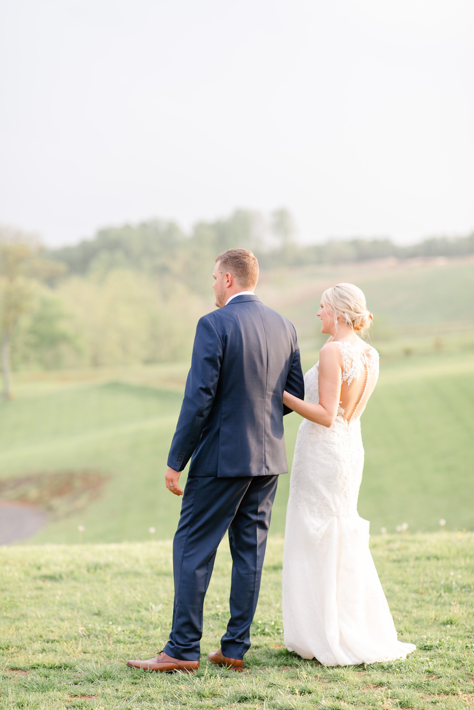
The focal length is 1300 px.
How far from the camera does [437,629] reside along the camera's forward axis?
8414 mm

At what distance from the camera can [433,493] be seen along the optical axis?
4120 centimetres

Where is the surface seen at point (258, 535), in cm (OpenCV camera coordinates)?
(12, 104, 750)

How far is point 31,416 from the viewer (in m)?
74.2

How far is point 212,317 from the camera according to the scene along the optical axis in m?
7.13

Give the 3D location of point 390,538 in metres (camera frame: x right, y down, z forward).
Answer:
(1.62, 1.94, 13.76)

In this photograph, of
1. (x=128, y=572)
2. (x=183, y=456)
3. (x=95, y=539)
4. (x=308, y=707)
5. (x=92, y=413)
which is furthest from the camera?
(x=92, y=413)

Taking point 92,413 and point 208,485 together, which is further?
point 92,413

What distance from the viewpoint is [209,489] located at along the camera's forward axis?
23.4 feet

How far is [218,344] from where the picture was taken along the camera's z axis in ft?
23.0

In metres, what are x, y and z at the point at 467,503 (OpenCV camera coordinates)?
(6.87, 4.41, 38.70)

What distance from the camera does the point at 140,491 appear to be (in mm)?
46471

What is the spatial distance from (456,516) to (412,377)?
28.9 m

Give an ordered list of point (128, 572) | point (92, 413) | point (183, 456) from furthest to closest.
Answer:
1. point (92, 413)
2. point (128, 572)
3. point (183, 456)

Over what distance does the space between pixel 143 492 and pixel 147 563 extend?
3435 cm

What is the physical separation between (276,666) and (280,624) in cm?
155

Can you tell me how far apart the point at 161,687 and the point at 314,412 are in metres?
1.86

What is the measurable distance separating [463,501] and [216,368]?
3320 centimetres

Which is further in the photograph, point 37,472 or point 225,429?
point 37,472

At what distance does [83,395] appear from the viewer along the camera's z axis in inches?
3078

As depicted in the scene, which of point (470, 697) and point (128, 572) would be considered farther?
point (128, 572)

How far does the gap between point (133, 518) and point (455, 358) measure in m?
39.2

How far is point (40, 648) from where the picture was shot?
793 centimetres
